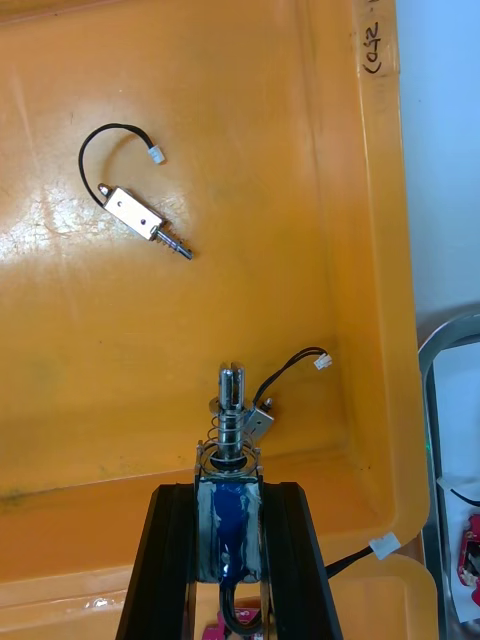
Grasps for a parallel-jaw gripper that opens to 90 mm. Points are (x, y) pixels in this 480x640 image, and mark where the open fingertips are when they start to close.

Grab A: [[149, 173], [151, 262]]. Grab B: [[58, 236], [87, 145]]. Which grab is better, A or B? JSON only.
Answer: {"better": "A", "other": "misses"}

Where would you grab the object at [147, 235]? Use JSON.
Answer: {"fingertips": [[137, 252], [173, 198]]}

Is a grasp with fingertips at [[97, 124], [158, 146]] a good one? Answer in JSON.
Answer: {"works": false, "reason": "slips"}

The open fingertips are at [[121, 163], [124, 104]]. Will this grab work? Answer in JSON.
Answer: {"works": true}

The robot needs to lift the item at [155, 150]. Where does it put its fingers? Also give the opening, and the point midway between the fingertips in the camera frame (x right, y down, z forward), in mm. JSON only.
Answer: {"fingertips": [[121, 167], [134, 102]], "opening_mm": 33, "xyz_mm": [-54, -93, 207]}

